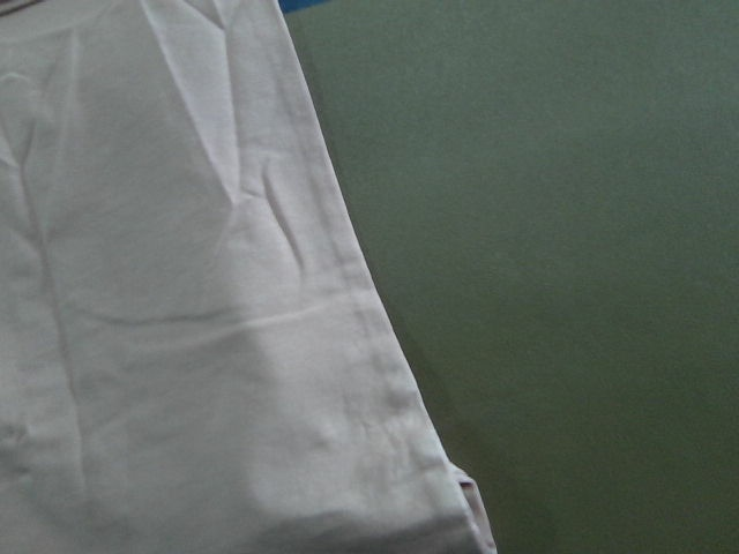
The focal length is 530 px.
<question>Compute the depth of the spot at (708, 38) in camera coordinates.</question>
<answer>approx. 18.2 cm</answer>
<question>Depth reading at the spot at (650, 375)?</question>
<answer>approx. 17.1 cm</answer>
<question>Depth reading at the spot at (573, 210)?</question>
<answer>approx. 17.9 cm</answer>
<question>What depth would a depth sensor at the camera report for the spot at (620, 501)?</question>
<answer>approx. 16.8 cm</answer>
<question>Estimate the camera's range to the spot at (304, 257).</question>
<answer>approx. 18.4 cm</answer>
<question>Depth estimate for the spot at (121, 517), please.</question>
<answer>approx. 17.6 cm</answer>
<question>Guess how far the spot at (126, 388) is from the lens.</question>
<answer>approx. 18.4 cm</answer>
